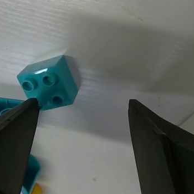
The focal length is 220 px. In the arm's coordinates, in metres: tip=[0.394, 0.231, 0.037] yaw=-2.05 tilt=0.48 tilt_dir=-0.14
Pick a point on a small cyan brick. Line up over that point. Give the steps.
Small cyan brick: pixel (48, 83)
Where the gripper would land: (88, 89)
Error right in the image ≈ -0.022 m
Error up in the image ≈ 0.014 m
Image right, in the arm's axes = (cos(yaw), sin(yaw)) = (cos(-2.05), sin(-2.05)) = (-0.461, -0.887)
Image up, in the arm's axes = (-sin(yaw), cos(yaw)) = (0.887, -0.461)
Move = error right * image right + error up * image up = -0.022 * (-0.461, -0.887) + 0.014 * (0.887, -0.461) = (0.023, 0.013) m
Goal = tip + move = (0.394, 0.231) + (0.023, 0.013) = (0.417, 0.244) m
Length of the move = sqrt(0.023^2 + 0.013^2) = 0.026 m
Lined up to begin with (within 0.02 m)? 0.026 >= 0.02, so no
